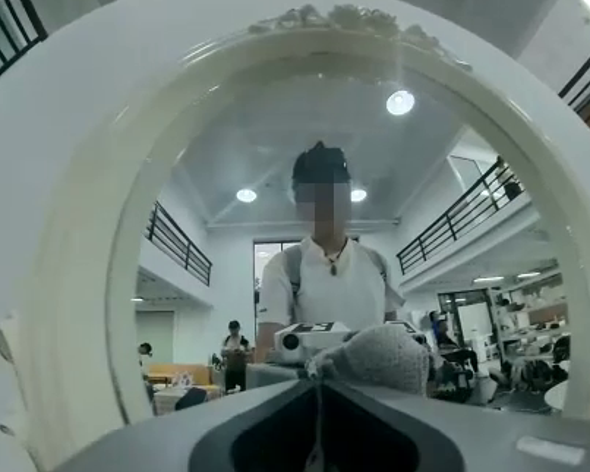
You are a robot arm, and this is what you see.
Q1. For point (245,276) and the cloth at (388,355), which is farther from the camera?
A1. point (245,276)

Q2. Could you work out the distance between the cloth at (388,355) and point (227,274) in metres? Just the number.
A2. 6.20

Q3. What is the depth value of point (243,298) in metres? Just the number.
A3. 5.68

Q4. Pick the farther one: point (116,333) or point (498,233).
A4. point (498,233)

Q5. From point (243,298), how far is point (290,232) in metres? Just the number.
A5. 2.33

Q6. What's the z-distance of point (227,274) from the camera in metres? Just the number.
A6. 5.92

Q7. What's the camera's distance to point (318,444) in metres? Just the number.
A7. 0.08

